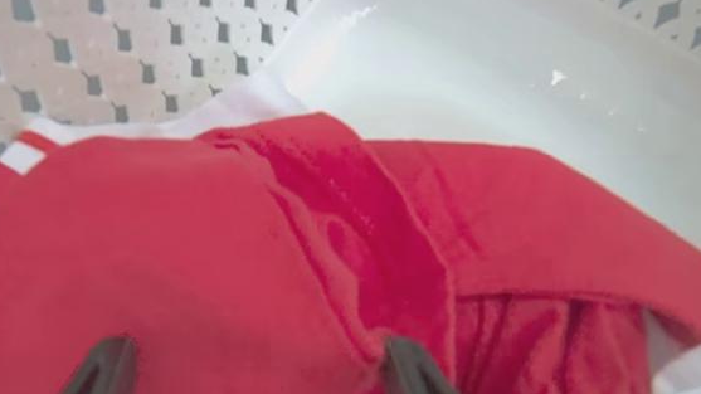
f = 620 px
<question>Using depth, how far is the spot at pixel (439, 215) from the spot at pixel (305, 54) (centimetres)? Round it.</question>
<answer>10</answer>
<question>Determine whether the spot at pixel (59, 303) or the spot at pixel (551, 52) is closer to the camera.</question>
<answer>spot at pixel (59, 303)</answer>
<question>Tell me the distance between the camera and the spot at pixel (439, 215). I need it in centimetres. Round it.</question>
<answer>15</answer>
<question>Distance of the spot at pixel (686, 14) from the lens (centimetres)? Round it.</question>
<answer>19</answer>
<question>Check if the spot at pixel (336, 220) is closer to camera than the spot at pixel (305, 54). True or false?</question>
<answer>true</answer>
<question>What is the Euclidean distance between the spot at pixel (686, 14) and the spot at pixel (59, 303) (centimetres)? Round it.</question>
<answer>18</answer>
